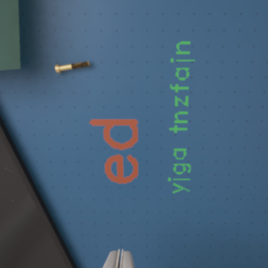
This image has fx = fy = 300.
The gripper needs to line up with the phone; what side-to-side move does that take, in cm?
left 7.2 cm

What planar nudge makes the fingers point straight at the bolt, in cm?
left 2.8 cm, up 8.4 cm

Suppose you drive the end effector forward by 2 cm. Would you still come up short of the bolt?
yes

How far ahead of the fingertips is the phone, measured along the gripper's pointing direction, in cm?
3.6 cm

